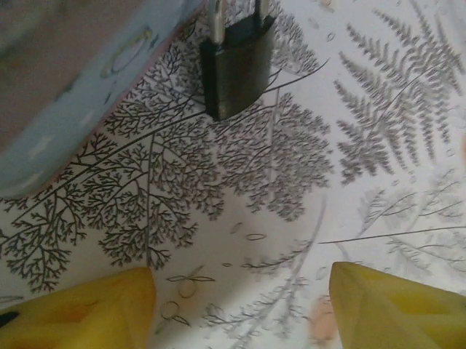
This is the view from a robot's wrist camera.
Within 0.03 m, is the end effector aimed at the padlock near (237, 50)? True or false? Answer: False
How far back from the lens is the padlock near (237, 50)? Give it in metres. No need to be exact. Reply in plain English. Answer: Roughly 0.09 m.
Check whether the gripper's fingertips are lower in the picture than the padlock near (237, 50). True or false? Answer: True.
